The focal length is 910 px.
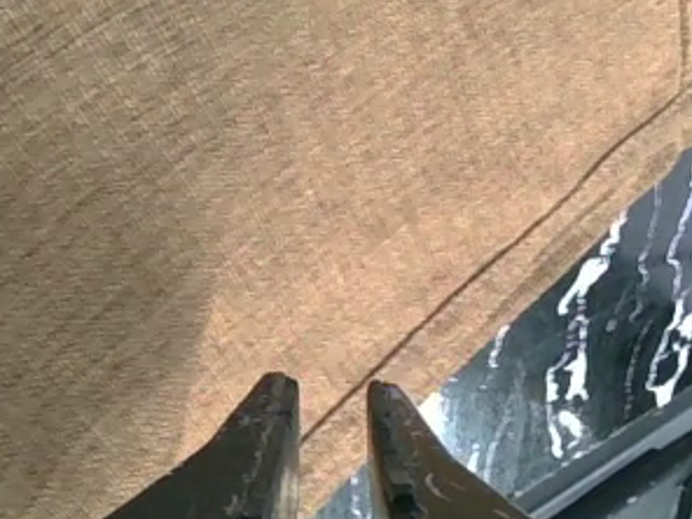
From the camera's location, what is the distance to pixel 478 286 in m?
0.237

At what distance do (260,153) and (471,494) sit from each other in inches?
3.89

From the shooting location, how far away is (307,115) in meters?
0.181

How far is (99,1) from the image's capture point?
14.3 centimetres

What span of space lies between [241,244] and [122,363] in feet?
0.107

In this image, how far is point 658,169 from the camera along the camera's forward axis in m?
0.274

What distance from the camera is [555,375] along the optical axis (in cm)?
29.0

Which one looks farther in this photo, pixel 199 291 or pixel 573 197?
pixel 573 197

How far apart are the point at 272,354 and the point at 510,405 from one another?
4.27 inches

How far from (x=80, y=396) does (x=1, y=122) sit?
55 millimetres

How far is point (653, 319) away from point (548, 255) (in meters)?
0.087

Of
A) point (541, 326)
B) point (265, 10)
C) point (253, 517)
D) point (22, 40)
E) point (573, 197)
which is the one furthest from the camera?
point (541, 326)

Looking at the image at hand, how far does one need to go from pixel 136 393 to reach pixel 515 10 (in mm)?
119

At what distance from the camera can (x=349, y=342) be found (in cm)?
21.4

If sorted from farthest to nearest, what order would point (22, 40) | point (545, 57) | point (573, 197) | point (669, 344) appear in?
point (669, 344) > point (573, 197) > point (545, 57) > point (22, 40)

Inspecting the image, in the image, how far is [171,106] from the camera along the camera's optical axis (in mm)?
160

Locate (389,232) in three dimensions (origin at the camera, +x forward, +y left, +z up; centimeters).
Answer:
(20.8, -1.0, 0.6)

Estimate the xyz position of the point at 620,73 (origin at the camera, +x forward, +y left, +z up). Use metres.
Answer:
(0.244, -0.073, 0.049)

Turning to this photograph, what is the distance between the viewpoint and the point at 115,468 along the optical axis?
18.0 cm

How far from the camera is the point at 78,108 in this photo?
0.486ft

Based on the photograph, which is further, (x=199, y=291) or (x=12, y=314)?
(x=199, y=291)

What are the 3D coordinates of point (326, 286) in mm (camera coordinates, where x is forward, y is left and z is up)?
(202, 4, -6)
